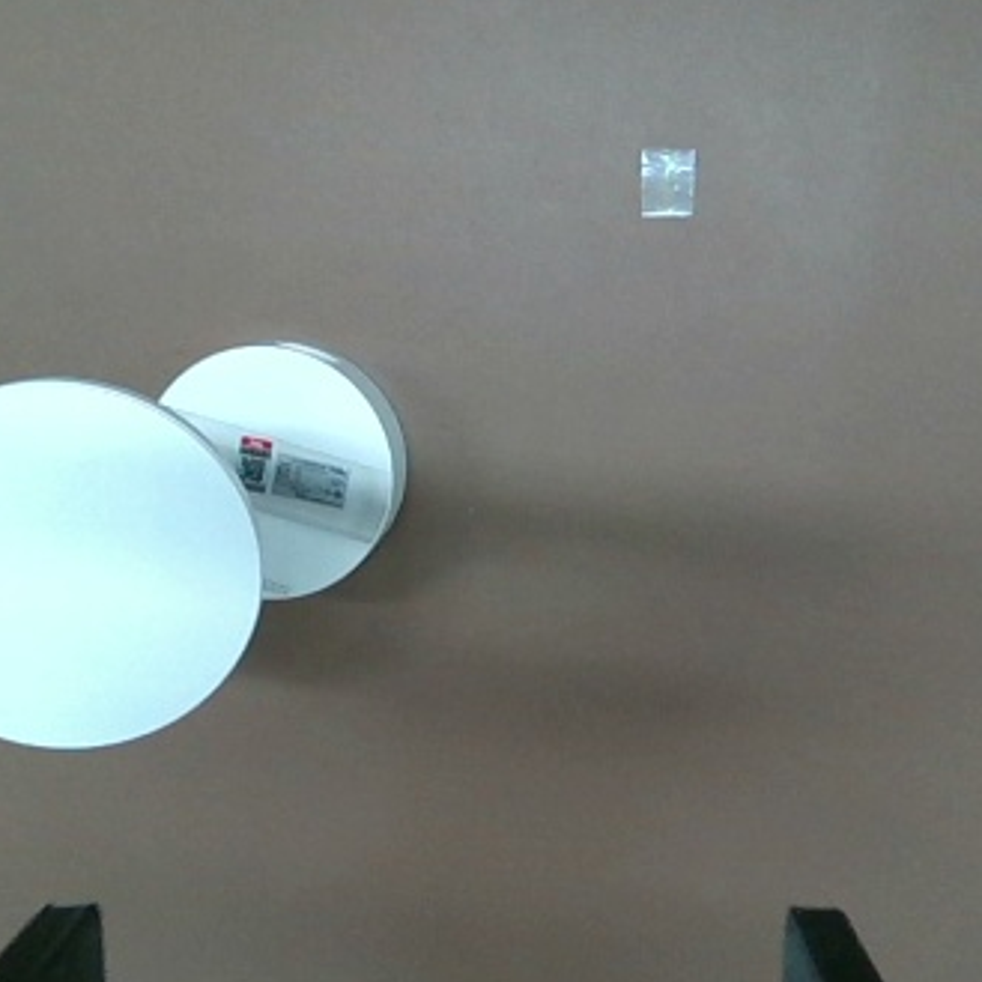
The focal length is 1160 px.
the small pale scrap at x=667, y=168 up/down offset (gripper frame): 17.8 cm up
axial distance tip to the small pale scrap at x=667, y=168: 37.6 cm
